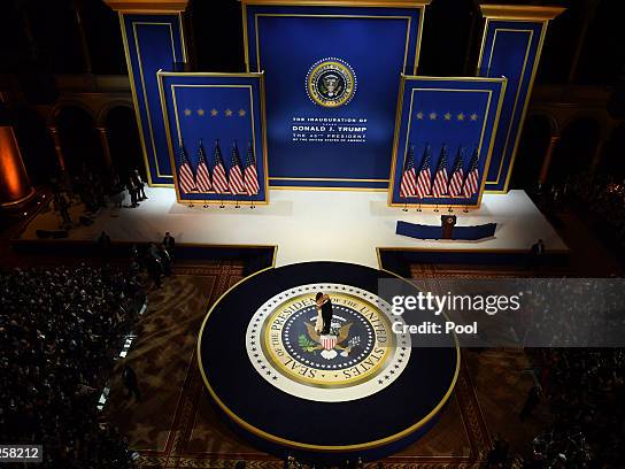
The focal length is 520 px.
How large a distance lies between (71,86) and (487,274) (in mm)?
14393

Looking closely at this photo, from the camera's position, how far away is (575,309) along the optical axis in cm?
1138

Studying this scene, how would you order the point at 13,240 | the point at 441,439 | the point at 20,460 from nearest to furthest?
the point at 20,460, the point at 441,439, the point at 13,240

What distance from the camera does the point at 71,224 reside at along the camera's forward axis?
15806mm

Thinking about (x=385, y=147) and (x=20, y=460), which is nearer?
(x=20, y=460)

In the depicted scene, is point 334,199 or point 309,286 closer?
point 309,286

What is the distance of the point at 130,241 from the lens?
15.0m

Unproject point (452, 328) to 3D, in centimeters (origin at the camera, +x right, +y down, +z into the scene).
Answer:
(306, 205, 1146)

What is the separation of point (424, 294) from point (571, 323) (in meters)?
3.22

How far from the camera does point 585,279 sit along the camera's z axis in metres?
12.6

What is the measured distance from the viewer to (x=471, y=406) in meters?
10.7

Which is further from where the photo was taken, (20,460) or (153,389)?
(153,389)

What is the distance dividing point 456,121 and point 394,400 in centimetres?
938

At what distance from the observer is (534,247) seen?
46.8 ft

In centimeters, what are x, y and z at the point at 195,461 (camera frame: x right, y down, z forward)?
(-214, 416, 960)

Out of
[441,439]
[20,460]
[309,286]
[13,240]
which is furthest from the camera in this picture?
[13,240]

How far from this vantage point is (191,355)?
38.9 feet

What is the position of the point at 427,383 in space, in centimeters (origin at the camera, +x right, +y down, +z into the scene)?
(225, 290, 1020)

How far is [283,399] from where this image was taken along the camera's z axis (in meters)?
9.86

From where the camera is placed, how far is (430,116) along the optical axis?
623 inches

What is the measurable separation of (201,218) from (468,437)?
9984 mm

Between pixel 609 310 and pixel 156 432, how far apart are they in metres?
9.79

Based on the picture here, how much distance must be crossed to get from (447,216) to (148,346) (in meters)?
8.70
